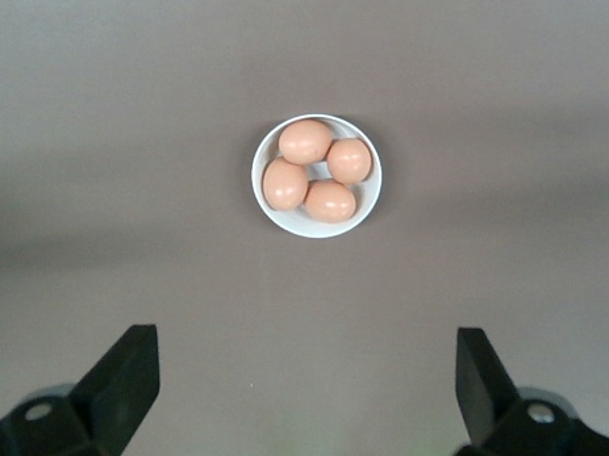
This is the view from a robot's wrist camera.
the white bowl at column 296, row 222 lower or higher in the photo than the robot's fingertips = Higher.
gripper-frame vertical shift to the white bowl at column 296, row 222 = 43 millimeters down.
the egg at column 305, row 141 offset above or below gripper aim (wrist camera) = 36 millimeters up.
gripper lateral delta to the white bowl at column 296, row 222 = 32 millimeters to the left.
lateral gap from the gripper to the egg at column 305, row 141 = 22 millimeters to the left.
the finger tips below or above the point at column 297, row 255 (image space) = Below.
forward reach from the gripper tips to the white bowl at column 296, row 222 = 318 millimeters.
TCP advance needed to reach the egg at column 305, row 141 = 299 millimeters.
